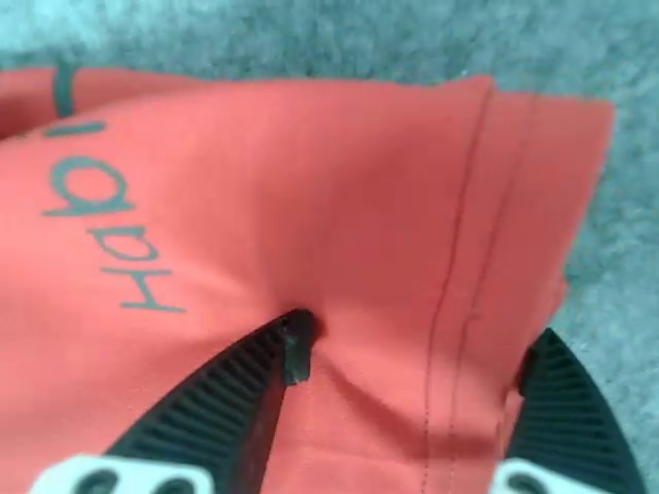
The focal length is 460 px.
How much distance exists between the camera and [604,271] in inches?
4.63

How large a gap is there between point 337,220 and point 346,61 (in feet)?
0.112

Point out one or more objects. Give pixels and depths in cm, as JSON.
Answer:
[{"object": "red shirt", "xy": [257, 206], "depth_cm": 10.7}]

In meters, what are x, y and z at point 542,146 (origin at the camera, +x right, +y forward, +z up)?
(0.041, 0.095, 0.021)

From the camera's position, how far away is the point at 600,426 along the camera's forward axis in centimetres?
8.5

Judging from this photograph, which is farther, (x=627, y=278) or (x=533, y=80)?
(x=627, y=278)

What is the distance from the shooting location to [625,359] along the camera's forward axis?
0.426ft

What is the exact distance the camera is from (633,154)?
0.104 m

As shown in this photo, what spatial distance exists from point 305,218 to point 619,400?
10.8 centimetres

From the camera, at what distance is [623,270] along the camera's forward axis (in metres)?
0.117

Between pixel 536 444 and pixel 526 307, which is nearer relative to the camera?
pixel 536 444

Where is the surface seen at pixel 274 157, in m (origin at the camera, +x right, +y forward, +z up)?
(-0.014, 0.101, 0.020)

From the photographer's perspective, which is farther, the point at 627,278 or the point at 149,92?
the point at 627,278

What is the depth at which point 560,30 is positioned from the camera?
94 mm

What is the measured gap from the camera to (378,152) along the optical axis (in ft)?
0.324

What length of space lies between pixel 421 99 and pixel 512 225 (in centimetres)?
3.4

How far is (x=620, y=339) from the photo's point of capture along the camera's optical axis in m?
0.127

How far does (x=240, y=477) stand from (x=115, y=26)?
9.1 centimetres
